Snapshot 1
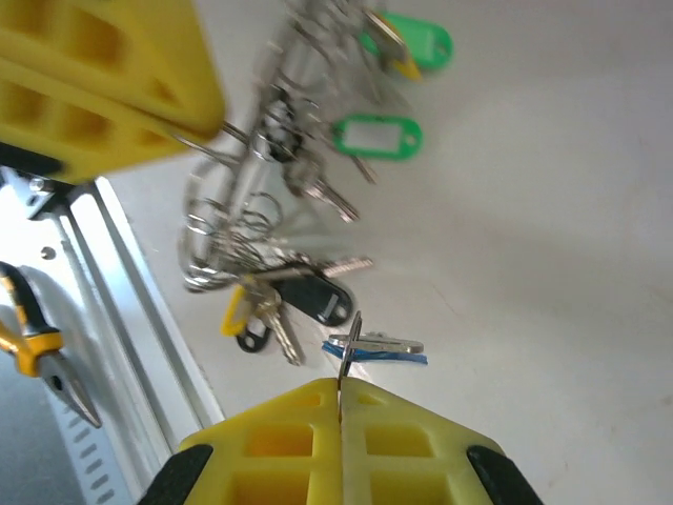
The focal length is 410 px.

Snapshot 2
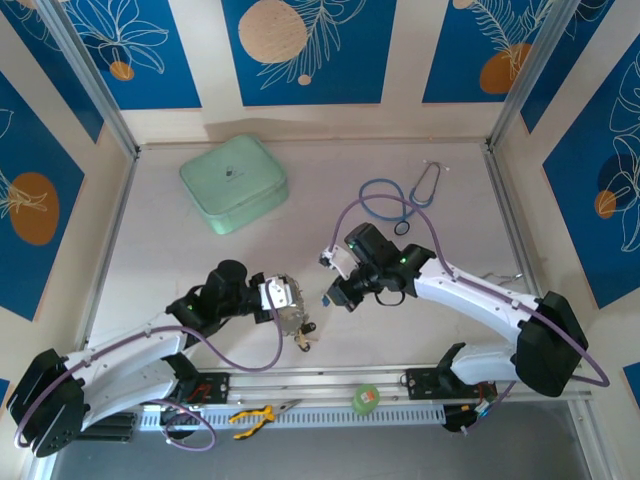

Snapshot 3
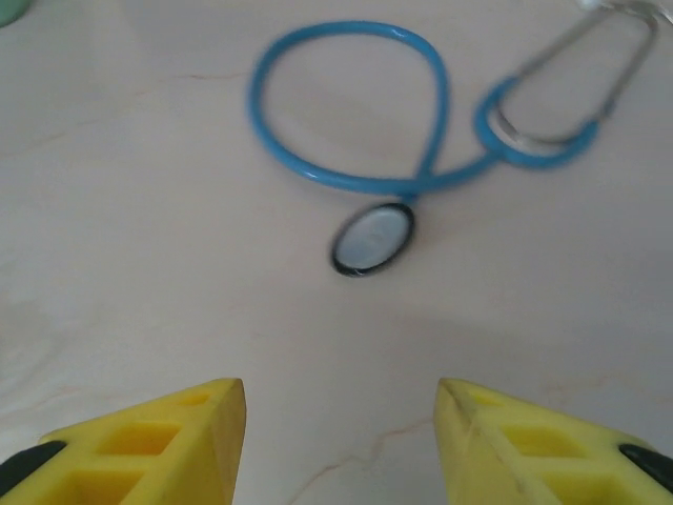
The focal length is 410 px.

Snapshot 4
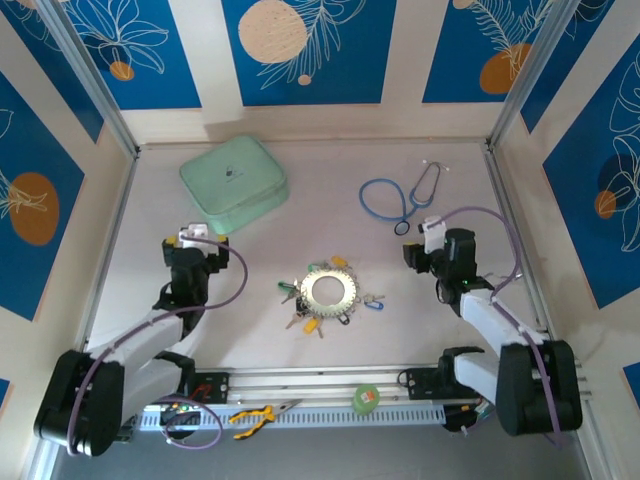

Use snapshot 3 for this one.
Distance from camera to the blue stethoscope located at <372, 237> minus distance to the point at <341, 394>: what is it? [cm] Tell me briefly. The blue stethoscope located at <372, 237> is 3.0 cm farther back.
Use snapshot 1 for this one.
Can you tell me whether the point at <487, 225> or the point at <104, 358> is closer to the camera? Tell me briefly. The point at <487, 225> is in front.
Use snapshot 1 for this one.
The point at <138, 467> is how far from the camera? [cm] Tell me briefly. 26.1 cm or so.
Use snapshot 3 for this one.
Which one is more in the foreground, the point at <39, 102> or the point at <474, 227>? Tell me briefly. It's the point at <474, 227>.
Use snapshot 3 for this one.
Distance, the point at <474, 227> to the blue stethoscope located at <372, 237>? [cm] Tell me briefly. Around 5.5 cm, point to point.
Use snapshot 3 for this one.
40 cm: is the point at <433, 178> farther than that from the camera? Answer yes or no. No.
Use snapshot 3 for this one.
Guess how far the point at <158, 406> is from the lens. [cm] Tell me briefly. The point at <158, 406> sits about 7.6 cm away.
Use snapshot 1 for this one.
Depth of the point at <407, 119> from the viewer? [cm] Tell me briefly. Roughly 21.2 cm from the viewpoint.
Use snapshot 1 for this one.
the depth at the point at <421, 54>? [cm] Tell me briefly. Approximately 20.6 cm.
